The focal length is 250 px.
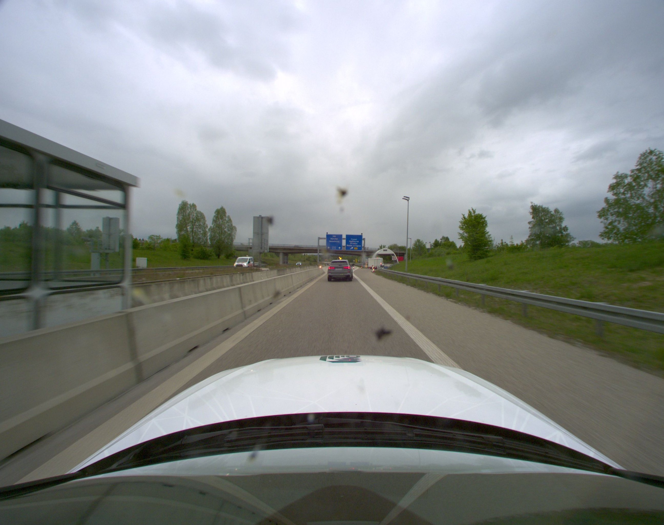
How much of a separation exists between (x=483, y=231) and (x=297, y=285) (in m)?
22.2

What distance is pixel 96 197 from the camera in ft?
10.6

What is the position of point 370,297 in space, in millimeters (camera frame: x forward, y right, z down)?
(10702, 1456, 1555)

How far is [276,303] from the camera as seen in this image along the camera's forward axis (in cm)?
935

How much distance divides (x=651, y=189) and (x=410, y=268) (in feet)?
79.6

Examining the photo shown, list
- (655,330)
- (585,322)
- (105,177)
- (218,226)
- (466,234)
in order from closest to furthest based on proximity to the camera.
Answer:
(105,177) → (655,330) → (585,322) → (466,234) → (218,226)

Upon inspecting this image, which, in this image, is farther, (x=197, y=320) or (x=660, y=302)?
(x=660, y=302)

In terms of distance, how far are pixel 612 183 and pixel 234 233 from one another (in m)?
72.3

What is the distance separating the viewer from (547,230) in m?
45.2

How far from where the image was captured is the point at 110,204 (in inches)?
135

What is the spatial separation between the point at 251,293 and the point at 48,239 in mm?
4962

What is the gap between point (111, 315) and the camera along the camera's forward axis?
3.03 m

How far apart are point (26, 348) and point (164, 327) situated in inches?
64.6

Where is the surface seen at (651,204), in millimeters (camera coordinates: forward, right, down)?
(18560, 23530, -4160)

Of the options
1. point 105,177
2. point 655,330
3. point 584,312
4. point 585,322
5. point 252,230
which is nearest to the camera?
point 105,177

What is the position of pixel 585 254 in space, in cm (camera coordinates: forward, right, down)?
(1448, 1451, -38)

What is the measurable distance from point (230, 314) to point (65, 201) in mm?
3445

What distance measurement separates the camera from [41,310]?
264 cm

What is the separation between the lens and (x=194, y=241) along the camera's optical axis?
60.3 meters

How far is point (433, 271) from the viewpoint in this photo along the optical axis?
27.1 m

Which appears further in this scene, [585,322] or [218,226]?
[218,226]

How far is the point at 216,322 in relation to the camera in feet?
17.3

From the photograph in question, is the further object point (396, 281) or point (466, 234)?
point (466, 234)
